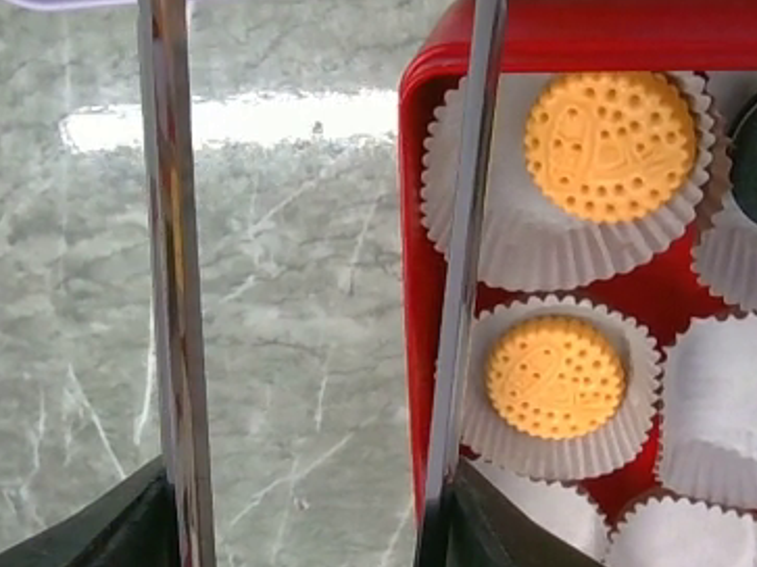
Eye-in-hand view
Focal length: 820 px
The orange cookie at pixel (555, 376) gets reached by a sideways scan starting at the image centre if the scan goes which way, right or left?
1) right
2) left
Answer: 1)
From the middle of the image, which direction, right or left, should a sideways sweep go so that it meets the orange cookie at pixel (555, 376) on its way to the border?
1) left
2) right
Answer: 2)
